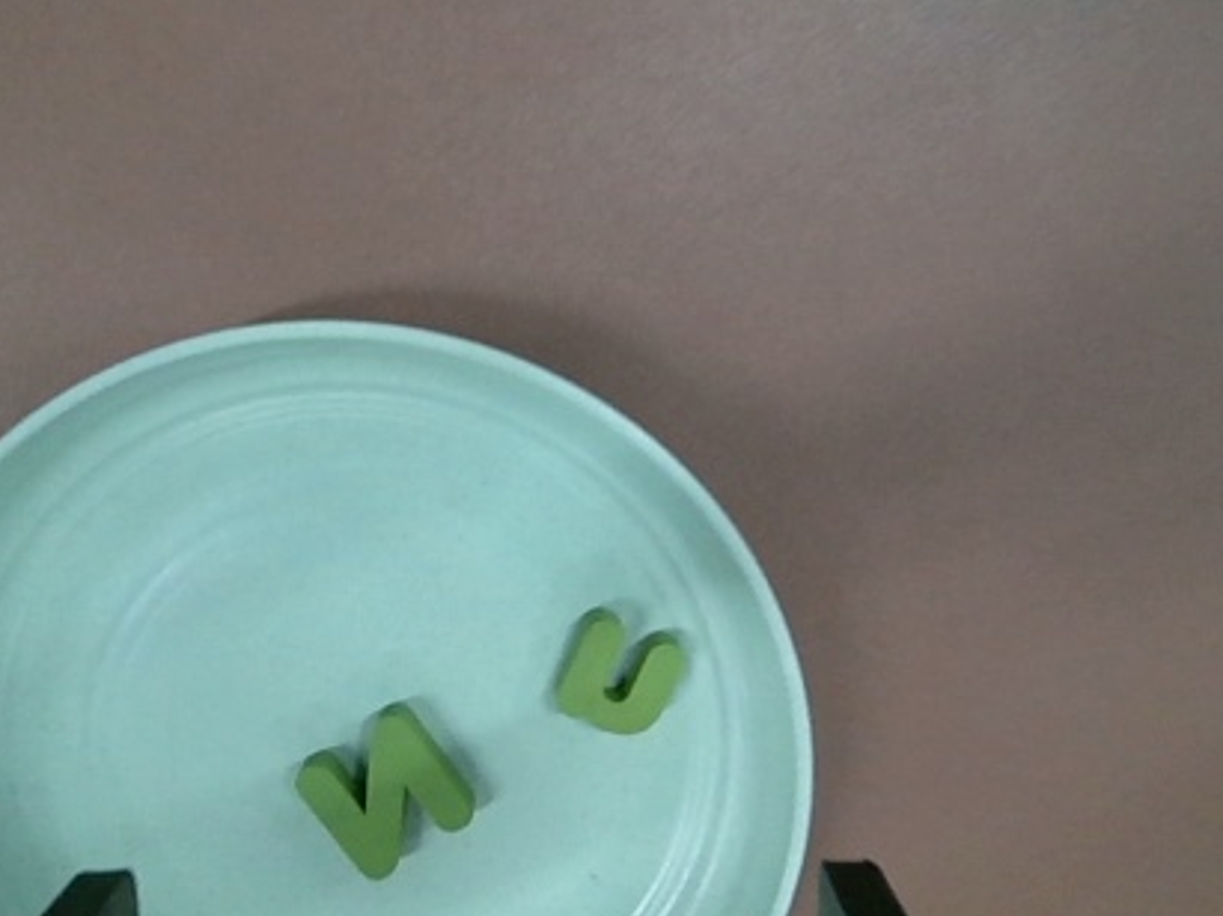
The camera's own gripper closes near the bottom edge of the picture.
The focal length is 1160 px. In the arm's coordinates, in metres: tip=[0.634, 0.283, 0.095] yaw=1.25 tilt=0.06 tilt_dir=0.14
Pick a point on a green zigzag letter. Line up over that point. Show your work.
Green zigzag letter: at (364, 813)
Spot straight below the gripper: (496, 658)
Offset right in the image ≈ -0.029 m
Offset up in the image ≈ -0.033 m
Image right, in the arm's axes = (cos(yaw), sin(yaw)) = (cos(1.25), sin(1.25)) = (0.315, 0.949)
Image up, in the arm's axes = (-sin(yaw), cos(yaw)) = (-0.949, 0.315)
Move = offset right · image right + offset up · image up = -0.029 · (0.315, 0.949) + (-0.033) · (-0.949, 0.315) = (0.022, -0.038) m
New position = tip + move = (0.634, 0.283) + (0.022, -0.038) = (0.656, 0.245) m
Distance to move = √(0.022² + (-0.038)²) = 0.044 m
Lined up to begin with (within 0.02 m)? 0.044 ≥ 0.02, so no
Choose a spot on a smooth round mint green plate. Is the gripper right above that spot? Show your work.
Smooth round mint green plate: at (266, 533)
Spot straight below the gripper: (496, 658)
Offset right in the image ≈ -0.050 m
Offset up in the image ≈ 0.029 m
Image right, in the arm's axes = (cos(yaw), sin(yaw)) = (cos(1.25), sin(1.25)) = (0.315, 0.949)
Image up, in the arm's axes = (-sin(yaw), cos(yaw)) = (-0.949, 0.315)
Move = offset right · image right + offset up · image up = -0.050 · (0.315, 0.949) + 0.029 · (-0.949, 0.315) = (-0.043, -0.038) m
New position = tip + move = (0.634, 0.283) + (-0.043, -0.038) = (0.591, 0.245) m
Distance to move = √((-0.043)² + (-0.038)²) = 0.057 m
Lined up (within 0.02 m)? 0.057 ≥ 0.02, so no
